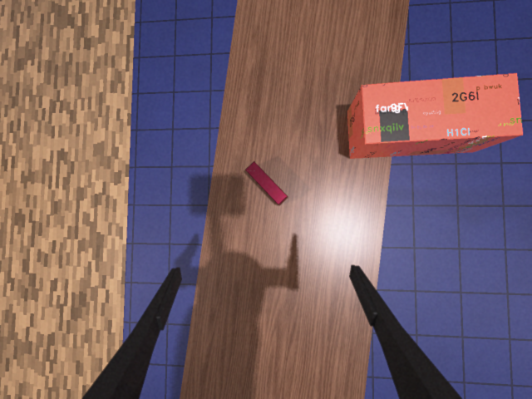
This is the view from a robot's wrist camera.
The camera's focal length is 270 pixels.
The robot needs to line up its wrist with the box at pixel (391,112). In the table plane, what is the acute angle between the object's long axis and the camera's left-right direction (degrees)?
2 deg
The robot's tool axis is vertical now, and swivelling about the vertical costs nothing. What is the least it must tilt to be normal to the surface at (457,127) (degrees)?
0 deg
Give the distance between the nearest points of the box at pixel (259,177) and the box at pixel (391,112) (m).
0.086m
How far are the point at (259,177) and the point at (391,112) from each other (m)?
0.145m
